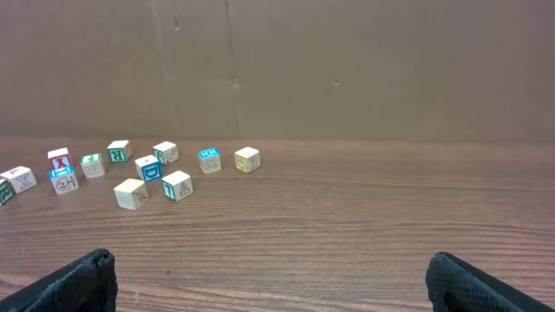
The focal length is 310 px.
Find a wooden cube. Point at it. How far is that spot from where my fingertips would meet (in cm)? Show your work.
Where the fingertips would meet: pixel (277, 267), depth ≈ 9.5 cm
Wooden cube: pixel (130, 192), depth ≈ 42.9 cm
Forward = object depth - fingertip depth = 42.9 - 9.5 = 33.4 cm
Right of the fingertips ≈ -20.4 cm
Down from the fingertips ≈ 1.9 cm
Distance = √(forward² + right² + down²) = √(33.4² + (-20.4)² + 1.9²) = 39.2 cm
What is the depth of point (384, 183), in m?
0.48
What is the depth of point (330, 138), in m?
0.63
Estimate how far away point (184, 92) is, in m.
0.63
